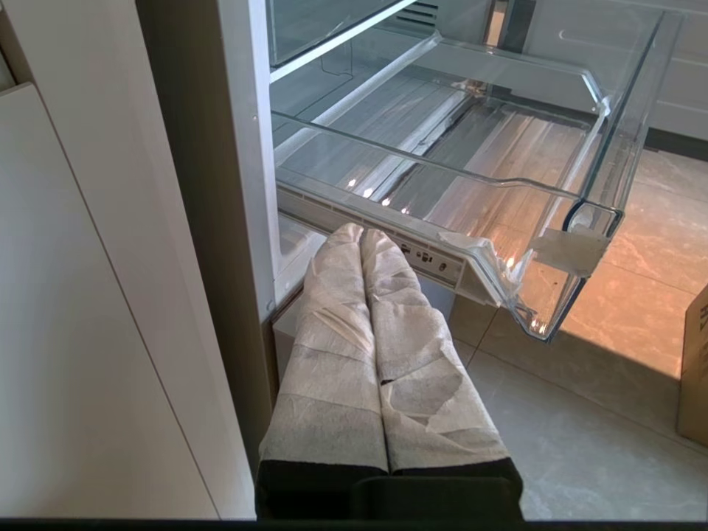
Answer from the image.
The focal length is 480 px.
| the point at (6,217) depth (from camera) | 22.5 cm |
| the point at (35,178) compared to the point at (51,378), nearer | The point at (35,178) |
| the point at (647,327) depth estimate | 151.2 cm |
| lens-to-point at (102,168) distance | 26.2 cm |
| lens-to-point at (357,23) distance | 46.9 cm |
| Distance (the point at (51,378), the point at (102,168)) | 13.6 cm |
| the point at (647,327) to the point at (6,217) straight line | 167.1 cm |
